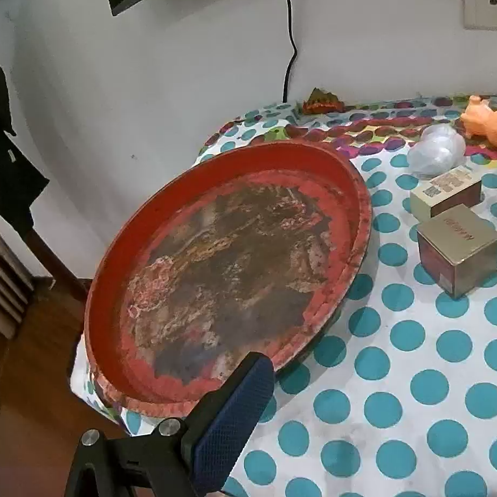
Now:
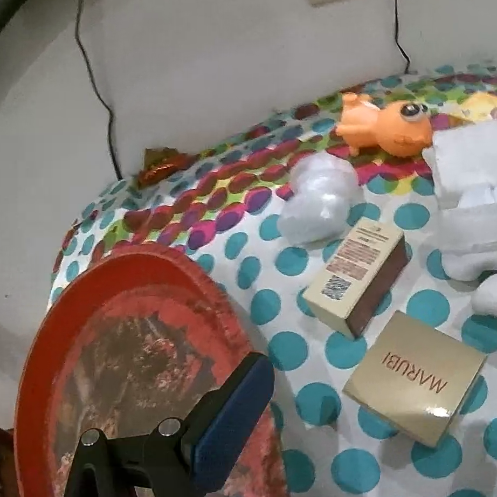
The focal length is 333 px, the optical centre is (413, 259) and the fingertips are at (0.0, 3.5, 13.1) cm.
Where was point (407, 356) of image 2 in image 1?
[459, 222]
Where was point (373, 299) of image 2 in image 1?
[451, 204]
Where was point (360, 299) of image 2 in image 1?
[443, 201]
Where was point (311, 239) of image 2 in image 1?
[424, 172]
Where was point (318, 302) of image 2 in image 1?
[418, 195]
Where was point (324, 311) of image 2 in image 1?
[419, 202]
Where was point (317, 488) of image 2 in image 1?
[368, 299]
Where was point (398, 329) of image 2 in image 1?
[458, 211]
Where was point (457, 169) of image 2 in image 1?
out of view
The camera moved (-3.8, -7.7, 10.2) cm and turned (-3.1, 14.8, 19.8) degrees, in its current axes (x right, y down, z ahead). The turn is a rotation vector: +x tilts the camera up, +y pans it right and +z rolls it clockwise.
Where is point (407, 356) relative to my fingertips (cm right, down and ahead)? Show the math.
Same point in image 1: (459, 222)
Lens distortion: small
With the camera's turn undone = (459, 222) rotated by (3.1, -14.8, -19.8) degrees = (356, 205)
Parallax in y = 205 - 356 = -151 px
Pixels from centre = 205 - 259 = -54 px
Depth = (focal length * move down - pixels from centre * move ahead) / parallax = (333 * (-7.7) - (-54) * 10.2) / (-151) = (-2564.1 - (-550.8)) / (-151) = -2013.3 / (-151) = 13.3 cm
Right of the camera = (x - centre x) * depth / focal length = (407 - 413) * 13.3 / 333 = -0.2 cm
Down from the camera = (y - centre y) * depth / focal length = (356 - 259) * 13.3 / 333 = 3.9 cm
From the fingertips = (right, down, depth) - fingertips = (-0.2, 3.9, 13.3) - (0.0, 3.5, 13.1) = (-0.2, 0.4, 0.2) cm
Would the fingertips close on that exact spot? yes
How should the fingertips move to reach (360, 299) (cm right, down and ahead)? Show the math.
Same point in image 1: (443, 201)
Lens distortion: small
With the camera's turn undone = (443, 201) rotated by (3.1, -14.8, -19.8) degrees = (332, 189)
Parallax in y = 189 - 299 = -110 px
Pixels from centre = 189 - 259 = -70 px
Depth = (focal length * move down - pixels from centre * move ahead) / parallax = (333 * (-7.7) - (-70) * 10.2) / (-110) = (-2564.1 - (-714)) / (-110) = -1850.1 / (-110) = 16.8 cm
Right of the camera = (x - centre x) * depth / focal length = (360 - 413) * 16.8 / 333 = -2.7 cm
Down from the camera = (y - centre y) * depth / focal length = (299 - 259) * 16.8 / 333 = 2.0 cm
From the fingertips = (right, down, depth) - fingertips = (-2.7, 2.0, 16.8) - (0.0, 3.5, 13.1) = (-2.7, -1.5, 3.7) cm
Would the fingertips close on that exact spot? no
